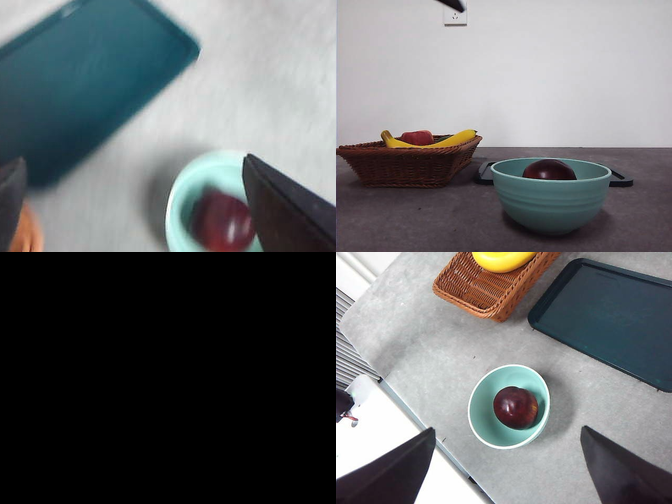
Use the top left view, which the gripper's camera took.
Should the hand be moved left or right to match up with the plum located at <224, 221>? For the plum located at <224, 221>, it's right.
In gripper-forward terms, how far away is the plum located at <224, 221> from the tips in cm? 16.5 centimetres.
Teleop question: on the wrist feed, do I drive up or down to aim at the plum located at <224, 221>? Move down in the image.
